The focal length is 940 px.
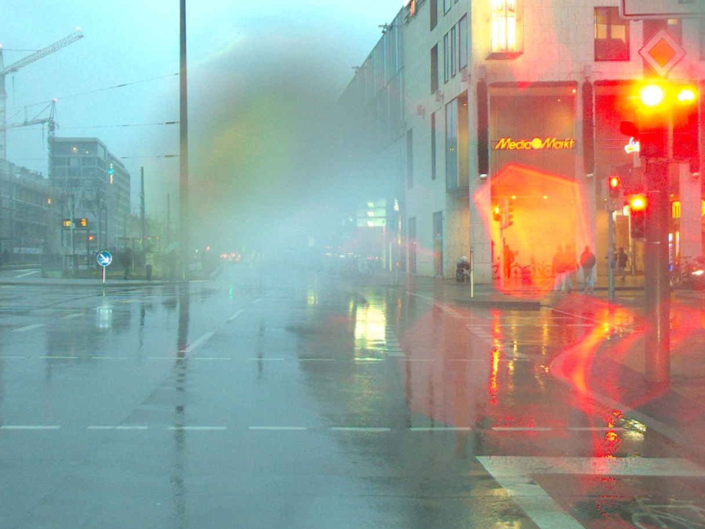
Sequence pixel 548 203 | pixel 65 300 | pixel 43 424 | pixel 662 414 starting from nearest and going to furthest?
1. pixel 43 424
2. pixel 662 414
3. pixel 65 300
4. pixel 548 203

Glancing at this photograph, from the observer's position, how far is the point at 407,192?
205 feet

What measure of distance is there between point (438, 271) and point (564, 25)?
44002 millimetres

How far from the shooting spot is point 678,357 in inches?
523

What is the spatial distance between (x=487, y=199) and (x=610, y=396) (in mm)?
35834

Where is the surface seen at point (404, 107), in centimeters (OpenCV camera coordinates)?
(356, -1037, 6484)

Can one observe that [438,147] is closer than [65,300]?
No

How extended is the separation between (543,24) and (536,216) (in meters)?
41.7

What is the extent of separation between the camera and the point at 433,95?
2134 inches

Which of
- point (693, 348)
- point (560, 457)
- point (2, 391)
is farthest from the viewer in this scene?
point (693, 348)

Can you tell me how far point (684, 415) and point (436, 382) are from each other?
4439 centimetres

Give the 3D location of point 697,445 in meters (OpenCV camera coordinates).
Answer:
(2.68, 1.34, 7.49)

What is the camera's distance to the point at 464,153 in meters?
49.0

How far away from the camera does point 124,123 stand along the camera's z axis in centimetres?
3840

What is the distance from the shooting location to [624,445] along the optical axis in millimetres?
7658

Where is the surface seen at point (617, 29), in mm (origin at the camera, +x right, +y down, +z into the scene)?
(3041, -2571, 10919)

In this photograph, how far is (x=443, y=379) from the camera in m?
56.5

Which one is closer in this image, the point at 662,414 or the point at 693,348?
the point at 662,414

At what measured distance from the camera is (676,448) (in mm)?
7462

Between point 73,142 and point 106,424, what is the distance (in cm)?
3224

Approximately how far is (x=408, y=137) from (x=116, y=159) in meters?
27.6

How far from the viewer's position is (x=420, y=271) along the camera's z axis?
56.9 metres

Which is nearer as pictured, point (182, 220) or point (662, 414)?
point (662, 414)
